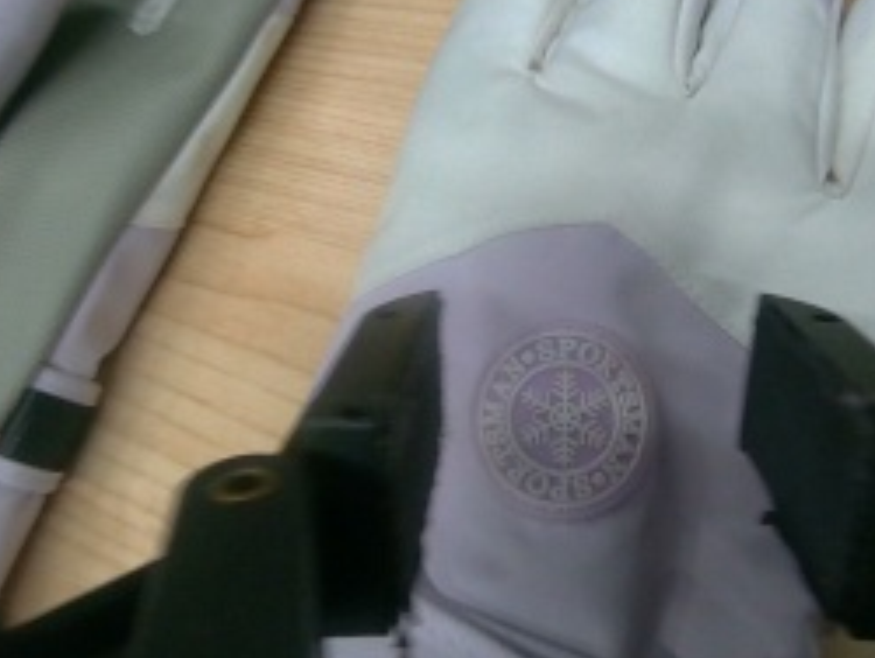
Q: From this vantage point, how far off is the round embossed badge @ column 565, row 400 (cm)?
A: 10.7 centimeters.
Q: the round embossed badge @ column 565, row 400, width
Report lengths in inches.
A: 1.0 inches.
